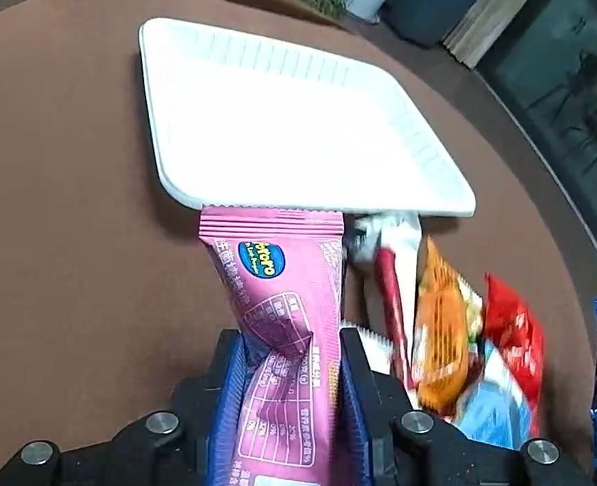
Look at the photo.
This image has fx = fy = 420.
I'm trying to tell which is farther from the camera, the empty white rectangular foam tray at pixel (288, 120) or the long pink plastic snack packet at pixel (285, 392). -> empty white rectangular foam tray
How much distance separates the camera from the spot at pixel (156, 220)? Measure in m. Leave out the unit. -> 0.242
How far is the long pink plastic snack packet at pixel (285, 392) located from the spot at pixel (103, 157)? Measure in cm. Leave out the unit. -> 21.4
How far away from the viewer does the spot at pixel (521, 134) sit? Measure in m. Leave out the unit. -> 2.292
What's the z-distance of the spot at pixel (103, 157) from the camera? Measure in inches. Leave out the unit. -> 9.8
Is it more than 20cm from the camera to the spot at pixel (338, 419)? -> No.
